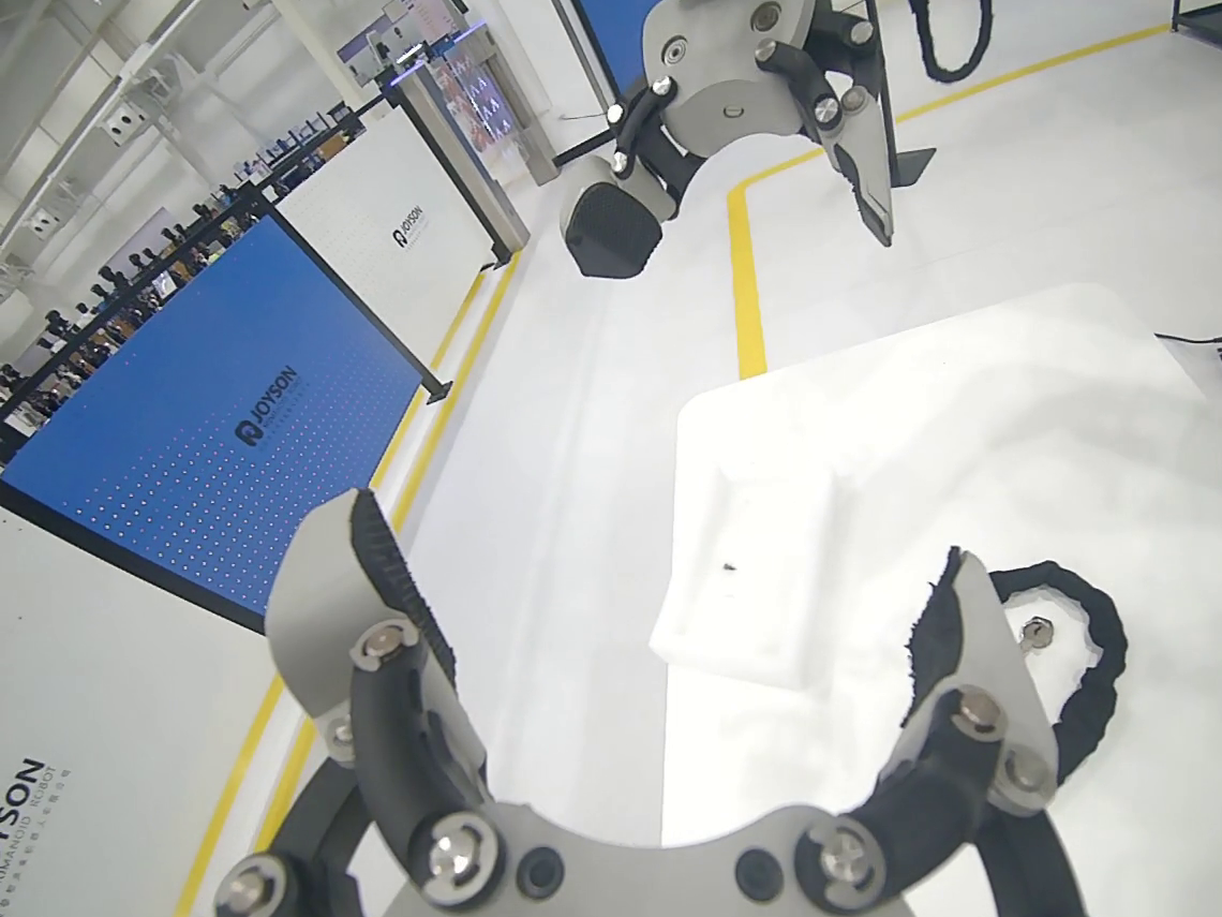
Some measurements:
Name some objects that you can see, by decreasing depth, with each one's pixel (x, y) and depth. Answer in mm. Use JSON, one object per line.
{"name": "white partition panel", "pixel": [384, 212], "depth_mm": 2669}
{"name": "blue pegboard partition", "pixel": [262, 394], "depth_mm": 1901}
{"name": "black fabric loop", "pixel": [1086, 714], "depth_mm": 386}

